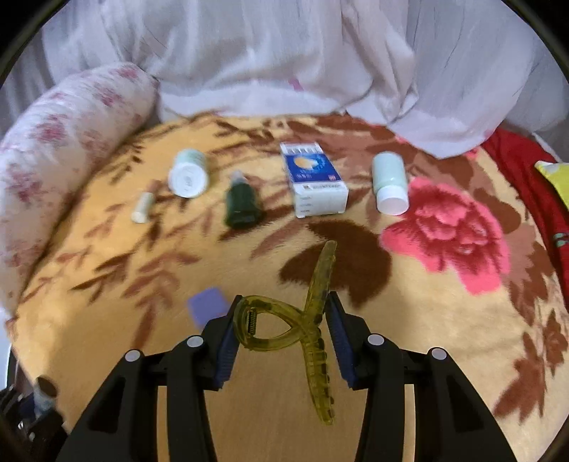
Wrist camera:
The 3D distance between the spot at pixel (407, 110) and the spot at pixel (177, 332) comes to 0.489 metres.
In this image, the depth of the spot at pixel (177, 332) is roughly 0.152 metres.
The spot at pixel (325, 76) sits 0.306 metres from the camera.
Weighing the spot at pixel (434, 98) against the spot at pixel (352, 334) for camera distance, the nearer is the spot at pixel (352, 334).
The real-world distance between the spot at pixel (219, 217) and the spot at pixel (434, 98) is approximately 0.438 metres.
Looking through the camera, the spot at pixel (407, 110) is about 0.313 metres away.
